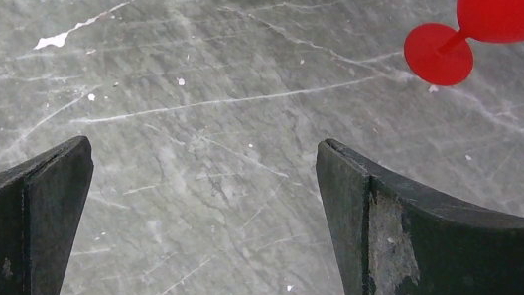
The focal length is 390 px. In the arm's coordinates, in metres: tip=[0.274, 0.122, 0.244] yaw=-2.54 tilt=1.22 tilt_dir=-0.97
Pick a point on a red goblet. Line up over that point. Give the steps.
Red goblet: pixel (492, 4)
Spot straight below the gripper: (215, 198)
Offset right in the image ≈ 0.208 m
Offset up in the image ≈ 0.129 m
Image right, in the arm's axes = (cos(yaw), sin(yaw)) = (cos(-2.54), sin(-2.54)) = (-0.824, -0.566)
Image up, in the arm's axes = (-sin(yaw), cos(yaw)) = (0.566, -0.824)
Move = offset right * image right + offset up * image up = 0.208 * (-0.824, -0.566) + 0.129 * (0.566, -0.824) = (-0.098, -0.224) m
New position = tip + move = (0.274, 0.122) + (-0.098, -0.224) = (0.176, -0.102) m
Length of the move = sqrt((-0.098)^2 + (-0.224)^2) = 0.244 m
Already lined up (within 0.02 m)? 0.244 >= 0.02, so no
